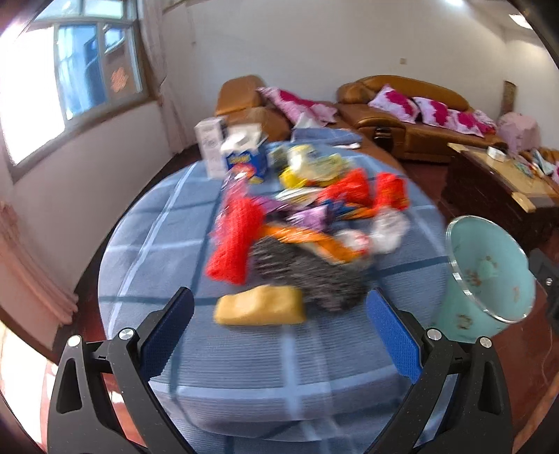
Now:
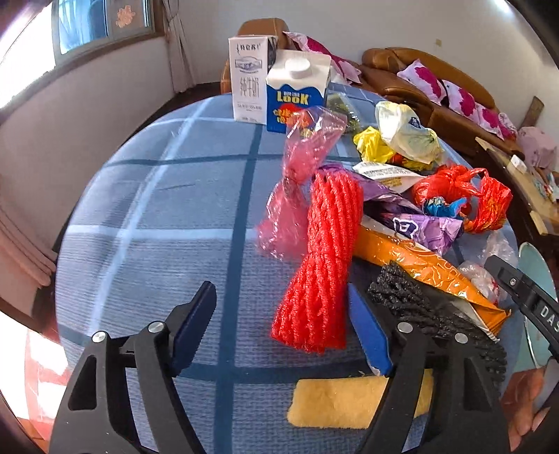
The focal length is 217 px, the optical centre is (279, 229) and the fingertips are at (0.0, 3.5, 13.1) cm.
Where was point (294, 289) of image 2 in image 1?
[218, 258]
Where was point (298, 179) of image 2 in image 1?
[233, 208]
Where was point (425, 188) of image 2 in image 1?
[323, 195]
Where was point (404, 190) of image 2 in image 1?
[312, 200]
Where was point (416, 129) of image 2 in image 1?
[314, 159]
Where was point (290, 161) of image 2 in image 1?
[227, 200]
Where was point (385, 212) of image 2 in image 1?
[287, 215]
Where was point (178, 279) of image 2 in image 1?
[173, 265]
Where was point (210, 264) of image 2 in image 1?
[190, 255]
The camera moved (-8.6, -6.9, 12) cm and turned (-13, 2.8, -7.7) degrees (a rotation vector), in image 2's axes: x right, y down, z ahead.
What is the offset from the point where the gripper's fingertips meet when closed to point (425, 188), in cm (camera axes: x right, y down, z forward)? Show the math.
Match in image 1: (323, 195)
Lens distortion: too large to triangulate
Depth: about 17.6 cm
Right of the camera: about 14.5 cm
Down from the camera: about -4.1 cm
From the fingertips = (right, down, depth) - fingertips = (14.5, -4.1, 17.6) - (0.0, 3.5, 13.1) = (14.5, -7.6, 4.5) cm
Is that point where the fingertips would close? no
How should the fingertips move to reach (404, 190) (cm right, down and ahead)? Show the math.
Match in image 1: (312, 200)
Lens distortion: too large to triangulate
Depth: about 19.5 cm
Right of the camera: about 12.9 cm
Down from the camera: about -4.1 cm
From the fingertips = (right, down, depth) - fingertips = (12.9, -4.1, 19.5) - (0.0, 3.5, 13.1) = (12.9, -7.6, 6.4) cm
Is that point where the fingertips would close? no
